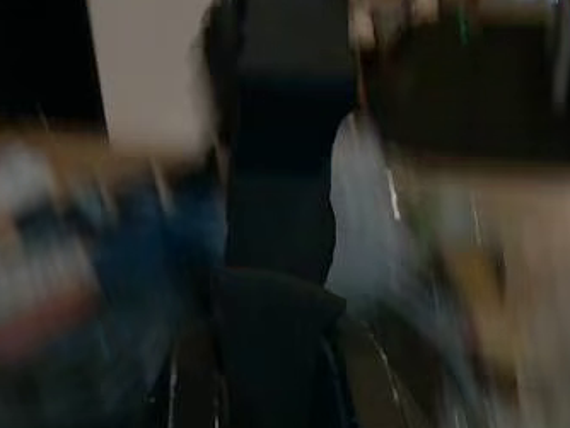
In camera coordinates, the point at (53, 418) has a depth of 25 cm.
Looking at the point at (82, 282) and the point at (301, 352), what sits nearer the lens is the point at (301, 352).
In this image, the depth of the point at (250, 166) is roughly 12 cm.
